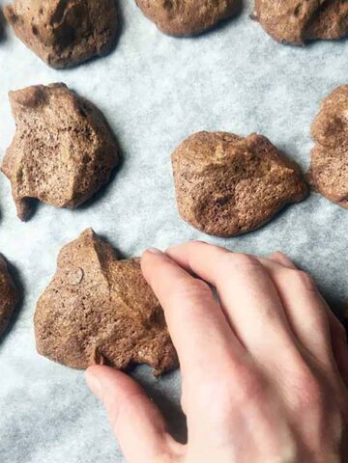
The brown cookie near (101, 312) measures 62 millimetres across.
